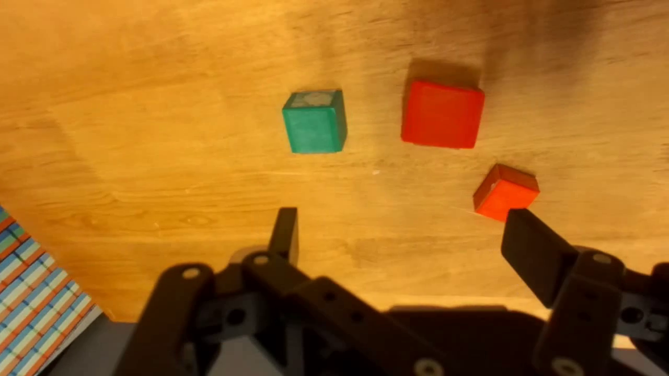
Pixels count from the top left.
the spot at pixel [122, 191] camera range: 34.8 centimetres
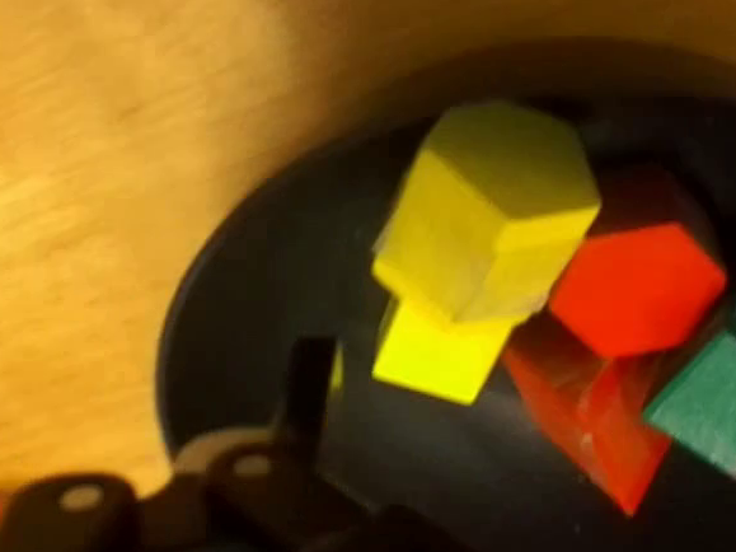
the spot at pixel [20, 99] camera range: 23.0 centimetres
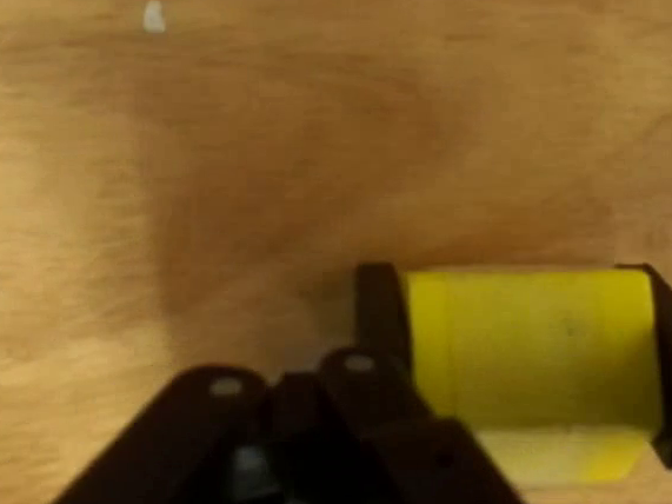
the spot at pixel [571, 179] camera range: 16.6 centimetres
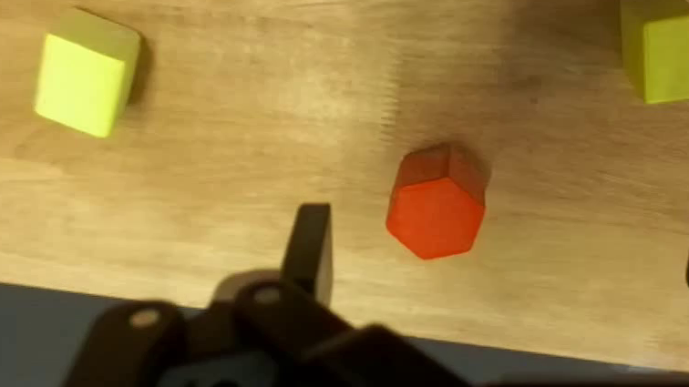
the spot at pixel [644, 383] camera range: 9.4 centimetres
